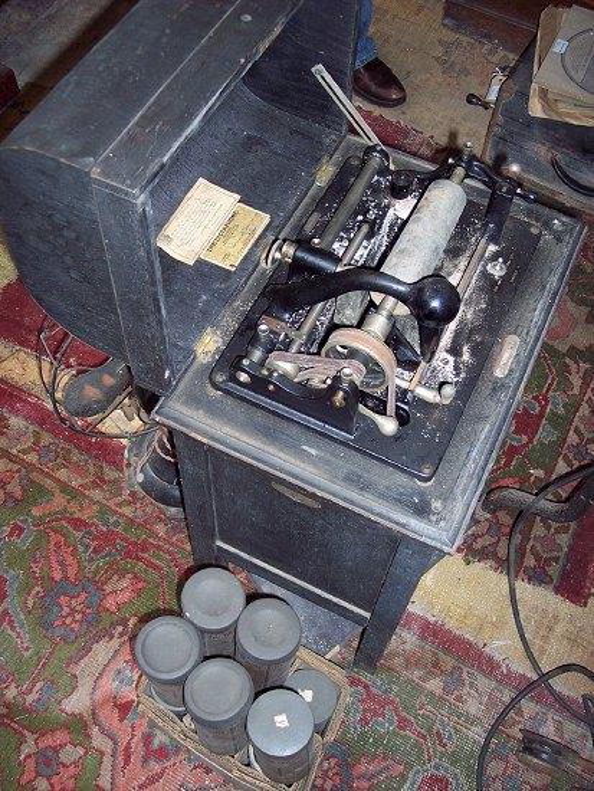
Operator: For this image, determine the depth of the cylinder lid at x=279, y=724.
1. 2.41 meters
2. 1.38 meters
Robot: 2
Operator: Tell me how far into the scene the point at x=312, y=75 sits, measured from the camera.
1. 1.36 meters
2. 0.32 meters
3. 0.65 meters
Robot: 1
Operator: Tell me how far it is between the metal rod at x=322, y=305 and the cylinder lid at x=279, y=724.
1. 0.12 meters
2. 0.24 meters
3. 0.48 meters
4. 0.06 meters
Robot: 3
Operator: From the camera, how far is the black metal base plate?
1. 0.86 meters
2. 1.26 meters
Robot: 2
Operator: How far is the metal rod at x=322, y=305 from me, looking through this camera?
1. 1.81 meters
2. 1.25 meters
3. 2.63 meters
Robot: 2
Operator: I'd like the distance from the camera to the metal roller.
1. 1.22 meters
2. 0.65 meters
Robot: 1
Operator: Measure the black metal base plate at x=448, y=358 to the wax cylinder container at x=219, y=703, straight line.
1. 0.22 meters
2. 0.46 meters
Robot: 2
Operator: Estimate how far from the lens the wax cylinder container at x=219, y=703 is.
1. 0.42 meters
2. 1.37 meters
3. 0.23 meters
4. 0.75 meters
Robot: 2
